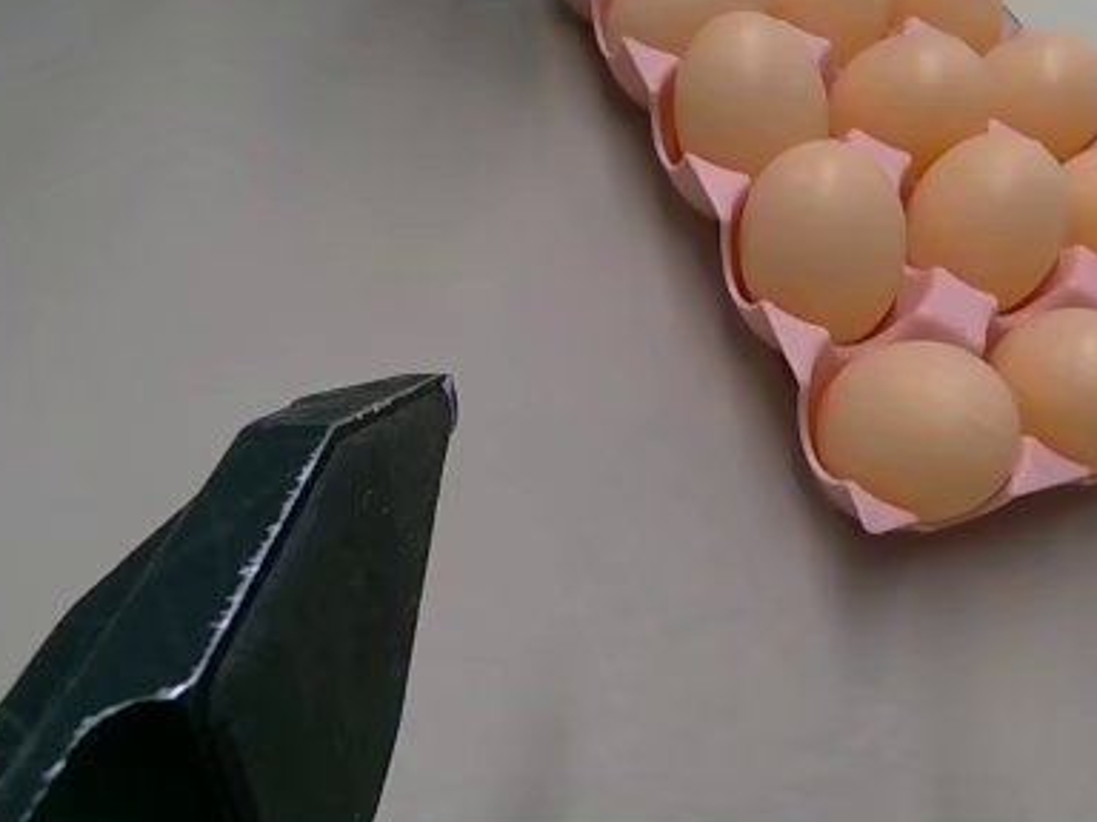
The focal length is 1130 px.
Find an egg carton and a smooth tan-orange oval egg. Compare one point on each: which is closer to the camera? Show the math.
Egg carton: at (938, 306), depth ~ 26.0 cm
Smooth tan-orange oval egg: at (918, 426), depth ~ 22.6 cm
Compare the depths: 22.6 < 26.0
Closer: smooth tan-orange oval egg
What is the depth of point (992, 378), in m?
0.232
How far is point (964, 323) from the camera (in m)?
0.259
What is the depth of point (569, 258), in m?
0.286
